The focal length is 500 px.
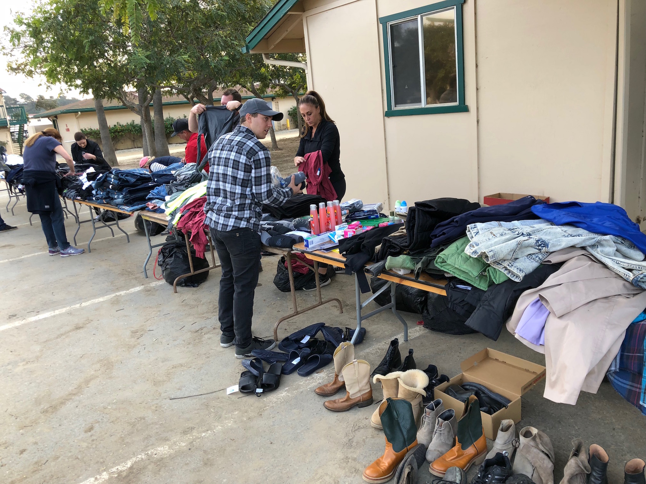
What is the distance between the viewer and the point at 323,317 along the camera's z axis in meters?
4.61

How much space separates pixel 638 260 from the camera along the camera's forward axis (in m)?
2.50

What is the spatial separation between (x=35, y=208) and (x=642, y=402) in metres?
7.65

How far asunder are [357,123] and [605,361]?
19.3 feet

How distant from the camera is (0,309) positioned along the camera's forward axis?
5.75 meters

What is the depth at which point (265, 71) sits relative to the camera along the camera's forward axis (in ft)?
61.4

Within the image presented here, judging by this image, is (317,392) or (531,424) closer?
(531,424)

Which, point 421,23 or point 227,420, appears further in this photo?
point 421,23

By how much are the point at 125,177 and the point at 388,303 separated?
13.3 ft

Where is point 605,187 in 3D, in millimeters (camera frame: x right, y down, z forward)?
(2839, -550, 5039)

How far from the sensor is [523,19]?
539cm

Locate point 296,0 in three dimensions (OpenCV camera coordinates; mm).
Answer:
(-386, -3542, 7359)

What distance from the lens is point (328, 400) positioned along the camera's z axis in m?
3.24

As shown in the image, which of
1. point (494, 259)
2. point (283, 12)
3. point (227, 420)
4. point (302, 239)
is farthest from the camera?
point (283, 12)

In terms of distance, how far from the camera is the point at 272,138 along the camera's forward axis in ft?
74.9

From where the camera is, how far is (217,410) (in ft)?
10.9

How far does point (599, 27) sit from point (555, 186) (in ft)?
5.28

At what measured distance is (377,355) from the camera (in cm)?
384

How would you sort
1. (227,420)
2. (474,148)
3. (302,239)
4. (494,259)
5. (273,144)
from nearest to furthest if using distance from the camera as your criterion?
(494,259)
(227,420)
(302,239)
(474,148)
(273,144)

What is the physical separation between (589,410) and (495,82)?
13.4ft

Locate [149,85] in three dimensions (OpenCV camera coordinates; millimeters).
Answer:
(-5146, -4656, 14883)

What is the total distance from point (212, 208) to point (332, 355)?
1425 mm

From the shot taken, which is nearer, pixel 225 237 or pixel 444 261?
pixel 444 261
